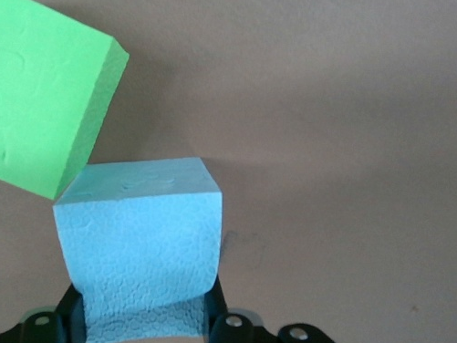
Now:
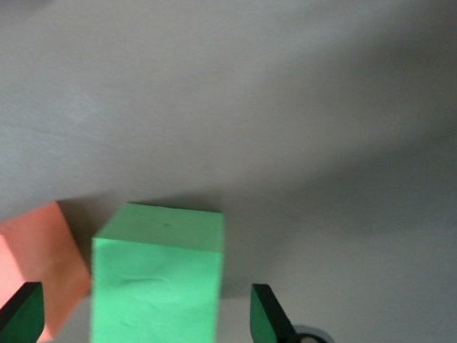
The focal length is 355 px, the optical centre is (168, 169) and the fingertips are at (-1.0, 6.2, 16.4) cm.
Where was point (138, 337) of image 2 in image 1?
out of view
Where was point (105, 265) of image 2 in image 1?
out of view
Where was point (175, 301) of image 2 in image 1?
[28, 93]
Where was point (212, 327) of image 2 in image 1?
[71, 144]
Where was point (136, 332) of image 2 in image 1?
out of view
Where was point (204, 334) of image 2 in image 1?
[59, 152]
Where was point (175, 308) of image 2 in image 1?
[25, 104]
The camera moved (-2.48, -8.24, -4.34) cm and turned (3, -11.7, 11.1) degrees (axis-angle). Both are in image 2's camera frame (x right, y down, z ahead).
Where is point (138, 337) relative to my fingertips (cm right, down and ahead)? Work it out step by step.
Match in image 1: out of view, so can't triangulate
Depth by eye ~ 17.3 cm
Right of the camera = (x - centre x) * depth / focal length = (138 - 168) * 17.3 / 355 = -1.5 cm
Down from the camera = (y - centre y) * depth / focal length = (337 - 169) * 17.3 / 355 = 8.2 cm
From the fingertips = (right, down, depth) - fingertips = (-1.5, 8.2, 17.3) - (-1.0, 6.2, 16.4) = (-0.5, 2.0, 0.9) cm
Would the fingertips close on that exact spot? no
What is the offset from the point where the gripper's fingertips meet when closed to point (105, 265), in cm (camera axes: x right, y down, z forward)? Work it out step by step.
Match in image 1: out of view, so can't triangulate
Depth by eye ~ 17.0 cm
Right of the camera = (x - centre x) * depth / focal length = (105 - 168) * 17.0 / 355 = -3.0 cm
Down from the camera = (y - centre y) * depth / focal length = (265 - 169) * 17.0 / 355 = 4.6 cm
From the fingertips = (right, down, depth) - fingertips = (-3.0, 4.6, 17.0) - (-1.0, 6.2, 16.4) = (-2.0, -1.6, 0.6) cm
Would the fingertips close on that exact spot? maybe
